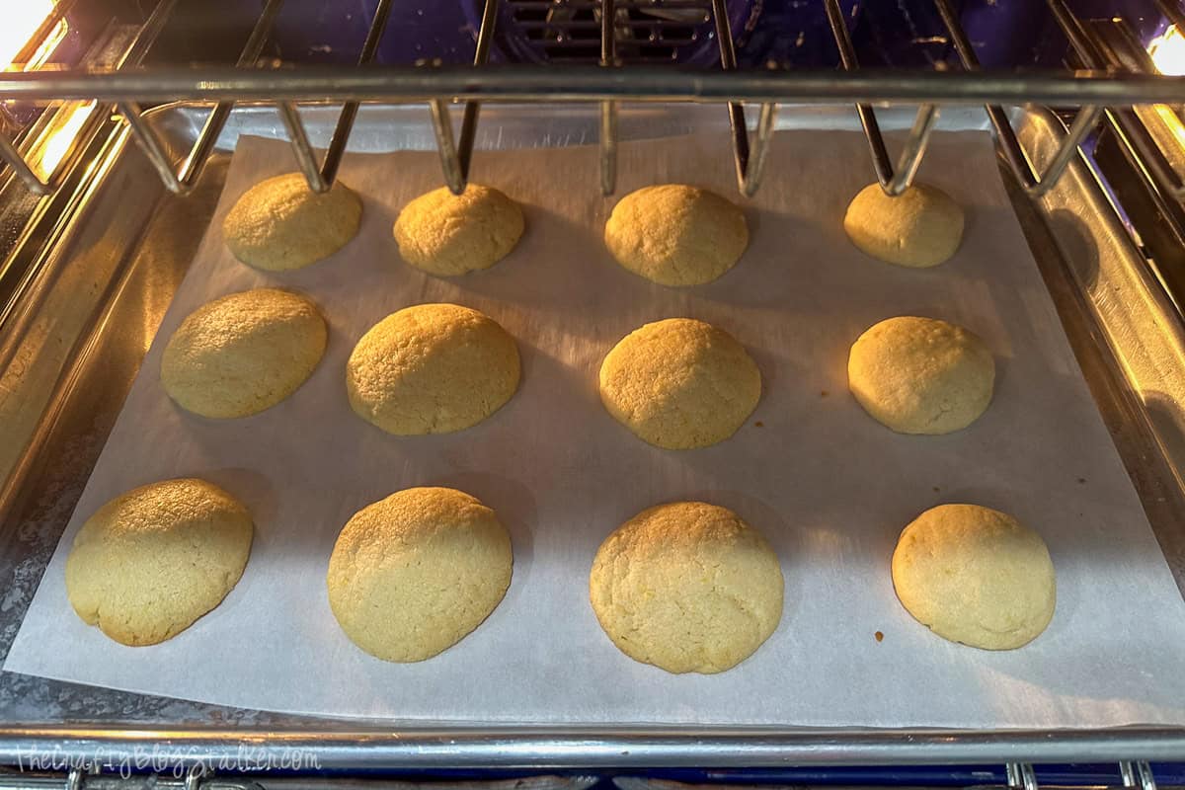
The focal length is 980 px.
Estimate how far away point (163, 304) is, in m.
0.435
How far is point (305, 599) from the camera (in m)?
0.346
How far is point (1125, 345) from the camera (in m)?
0.399
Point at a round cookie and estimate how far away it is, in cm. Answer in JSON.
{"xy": [686, 588], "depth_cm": 33.5}
